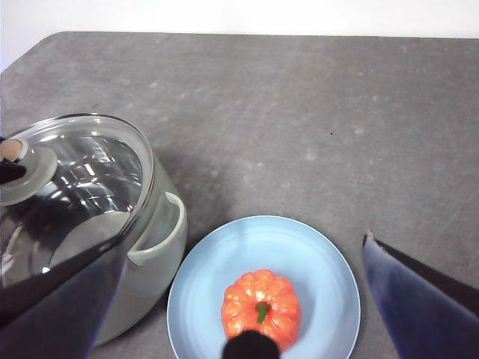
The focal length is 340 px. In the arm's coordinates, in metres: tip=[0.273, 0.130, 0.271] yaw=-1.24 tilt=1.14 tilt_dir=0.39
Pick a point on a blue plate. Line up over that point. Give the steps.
Blue plate: pixel (299, 255)
Spot straight below the gripper: below the image
Gap right in the image ≈ 0.037 m
Gap up in the image ≈ 0.135 m
Image right, in the arm's axes = (cos(yaw), sin(yaw)) = (cos(-1.24), sin(-1.24)) = (0.325, -0.946)
Image up, in the arm's axes = (-sin(yaw), cos(yaw)) = (0.946, 0.325)
Move = gap right * image right + gap up * image up = 0.037 * (0.325, -0.946) + 0.135 * (0.946, 0.325) = (0.140, 0.009) m
New position = tip + move = (0.273, 0.130) + (0.140, 0.009) = (0.413, 0.139) m
Distance to move = sqrt(0.140^2 + 0.009^2) = 0.140 m
Lined up to begin with (within 0.02 m)? 0.140 >= 0.02, so no
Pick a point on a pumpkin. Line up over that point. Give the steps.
Pumpkin: pixel (261, 308)
Spot straight below the gripper: below the image
Gap right in the image ≈ -0.006 m
Gap up in the image ≈ 0.053 m
Image right, in the arm's axes = (cos(yaw), sin(yaw)) = (cos(-1.24), sin(-1.24)) = (0.325, -0.946)
Image up, in the arm's axes = (-sin(yaw), cos(yaw)) = (0.946, 0.325)
Move = gap right * image right + gap up * image up = -0.006 * (0.325, -0.946) + 0.053 * (0.946, 0.325) = (0.048, 0.023) m
New position = tip + move = (0.273, 0.130) + (0.048, 0.023) = (0.321, 0.153) m
Distance to move = sqrt(0.048^2 + 0.023^2) = 0.053 m
Lined up to begin with (within 0.02 m)? 0.053 >= 0.02, so no
